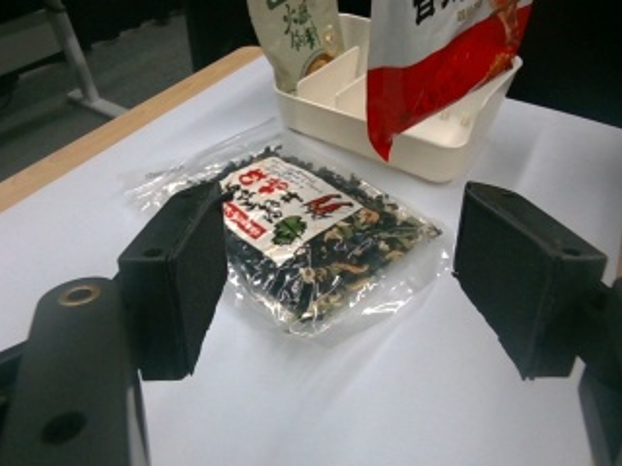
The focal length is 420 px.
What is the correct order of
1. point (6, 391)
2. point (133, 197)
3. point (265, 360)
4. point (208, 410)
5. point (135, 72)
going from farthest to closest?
point (135, 72)
point (133, 197)
point (265, 360)
point (208, 410)
point (6, 391)

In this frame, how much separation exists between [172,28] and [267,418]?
102.56 inches

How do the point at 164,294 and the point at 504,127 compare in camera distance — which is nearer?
the point at 164,294

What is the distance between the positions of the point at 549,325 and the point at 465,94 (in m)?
0.248

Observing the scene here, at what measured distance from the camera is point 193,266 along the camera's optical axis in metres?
0.083

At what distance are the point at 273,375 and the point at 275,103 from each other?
36.6 centimetres

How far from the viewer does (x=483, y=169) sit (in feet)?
1.466

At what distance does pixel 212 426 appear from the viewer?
26.2 centimetres

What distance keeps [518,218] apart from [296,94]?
0.399 m

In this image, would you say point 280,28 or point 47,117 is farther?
point 47,117

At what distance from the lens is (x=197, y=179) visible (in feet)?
1.332

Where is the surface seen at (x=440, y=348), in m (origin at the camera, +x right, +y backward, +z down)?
(0.093, -0.301, 0.083)

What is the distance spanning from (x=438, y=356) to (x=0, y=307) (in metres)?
0.330

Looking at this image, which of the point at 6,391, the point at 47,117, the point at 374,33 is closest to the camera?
the point at 6,391

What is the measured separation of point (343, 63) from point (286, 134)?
0.116 m

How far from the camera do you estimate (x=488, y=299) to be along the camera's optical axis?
0.094 m

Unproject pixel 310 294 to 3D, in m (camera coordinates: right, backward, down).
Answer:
(-0.001, -0.309, 0.045)

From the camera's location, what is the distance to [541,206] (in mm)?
407

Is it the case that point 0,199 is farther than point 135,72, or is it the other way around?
point 135,72

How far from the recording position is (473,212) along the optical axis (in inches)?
3.85

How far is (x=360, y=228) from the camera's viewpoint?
35.0 centimetres

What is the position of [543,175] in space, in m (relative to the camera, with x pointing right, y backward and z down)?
(0.246, -0.441, -0.061)

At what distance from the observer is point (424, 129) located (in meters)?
0.492
